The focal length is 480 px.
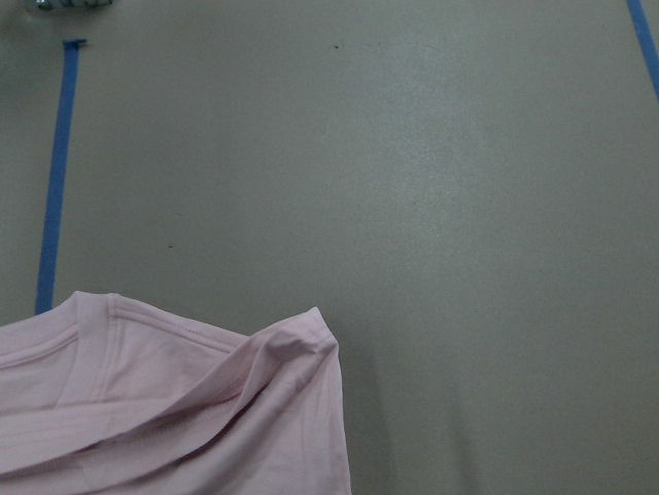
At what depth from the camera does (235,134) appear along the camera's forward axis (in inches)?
12.34

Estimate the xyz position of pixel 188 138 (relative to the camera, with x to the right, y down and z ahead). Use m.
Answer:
(-0.093, -0.070, 0.313)

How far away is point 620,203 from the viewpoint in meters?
0.29

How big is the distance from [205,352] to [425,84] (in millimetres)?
224

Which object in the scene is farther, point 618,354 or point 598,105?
point 598,105

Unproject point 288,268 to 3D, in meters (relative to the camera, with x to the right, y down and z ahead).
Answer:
(-0.025, 0.014, 0.284)

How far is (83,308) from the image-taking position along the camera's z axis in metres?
0.28

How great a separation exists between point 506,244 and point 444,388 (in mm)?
93

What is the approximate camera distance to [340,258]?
28.6cm

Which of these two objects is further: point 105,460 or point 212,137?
point 212,137

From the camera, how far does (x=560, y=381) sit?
0.860ft

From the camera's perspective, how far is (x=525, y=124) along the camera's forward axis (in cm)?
31.3

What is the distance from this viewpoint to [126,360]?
10.58 inches

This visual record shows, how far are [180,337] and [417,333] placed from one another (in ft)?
0.44

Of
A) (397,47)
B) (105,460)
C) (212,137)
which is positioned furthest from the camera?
(397,47)

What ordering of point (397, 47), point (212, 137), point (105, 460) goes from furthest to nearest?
point (397, 47)
point (212, 137)
point (105, 460)

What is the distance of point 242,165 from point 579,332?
0.738 feet

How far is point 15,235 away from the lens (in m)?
0.29

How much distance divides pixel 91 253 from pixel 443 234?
0.21 m

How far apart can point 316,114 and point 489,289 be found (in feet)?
0.52

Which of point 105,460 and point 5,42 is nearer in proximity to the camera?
point 105,460

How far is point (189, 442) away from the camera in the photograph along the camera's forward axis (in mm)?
254

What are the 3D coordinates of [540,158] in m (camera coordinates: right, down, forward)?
(0.134, -0.056, 0.305)
